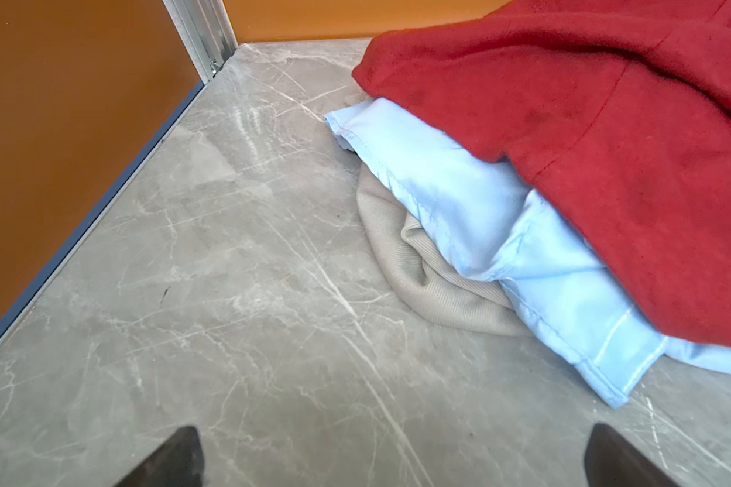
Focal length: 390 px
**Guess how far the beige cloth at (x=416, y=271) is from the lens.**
Estimated at 192 millimetres.

